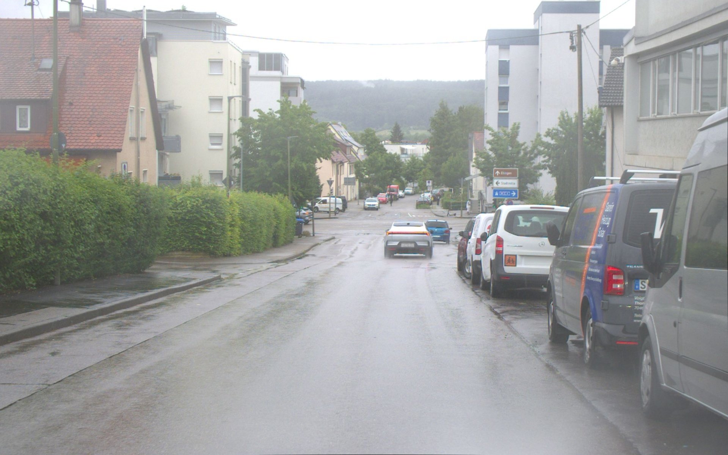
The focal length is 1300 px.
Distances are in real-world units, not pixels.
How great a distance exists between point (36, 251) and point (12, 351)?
764cm

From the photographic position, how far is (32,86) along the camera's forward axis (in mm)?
50059

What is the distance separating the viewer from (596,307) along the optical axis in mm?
13648

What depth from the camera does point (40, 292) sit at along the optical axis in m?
22.6

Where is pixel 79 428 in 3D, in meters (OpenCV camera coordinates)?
(-2.03, 1.46, 9.32)

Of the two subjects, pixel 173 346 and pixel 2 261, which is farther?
pixel 2 261

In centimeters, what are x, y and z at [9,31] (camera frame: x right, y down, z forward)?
(-1434, -775, 5289)

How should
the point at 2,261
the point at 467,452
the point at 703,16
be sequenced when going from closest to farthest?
the point at 467,452 < the point at 2,261 < the point at 703,16

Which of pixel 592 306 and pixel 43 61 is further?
pixel 43 61

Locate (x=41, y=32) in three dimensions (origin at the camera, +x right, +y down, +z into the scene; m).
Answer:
(-13.02, -7.71, 52.86)

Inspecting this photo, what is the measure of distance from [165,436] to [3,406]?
2.17m

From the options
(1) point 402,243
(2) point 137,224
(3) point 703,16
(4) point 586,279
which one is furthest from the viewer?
(1) point 402,243

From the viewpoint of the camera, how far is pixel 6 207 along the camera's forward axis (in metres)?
20.2

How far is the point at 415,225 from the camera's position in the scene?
53.6 meters

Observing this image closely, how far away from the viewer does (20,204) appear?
69.2 ft

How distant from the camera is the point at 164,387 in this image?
11.5 metres

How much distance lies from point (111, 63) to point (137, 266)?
2224 centimetres

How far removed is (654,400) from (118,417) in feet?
13.4

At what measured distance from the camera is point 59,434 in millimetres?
9164

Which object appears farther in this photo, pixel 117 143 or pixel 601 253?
pixel 117 143

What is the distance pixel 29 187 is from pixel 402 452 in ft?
47.0

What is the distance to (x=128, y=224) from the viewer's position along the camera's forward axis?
28.3 metres

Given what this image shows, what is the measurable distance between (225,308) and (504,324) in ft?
20.3
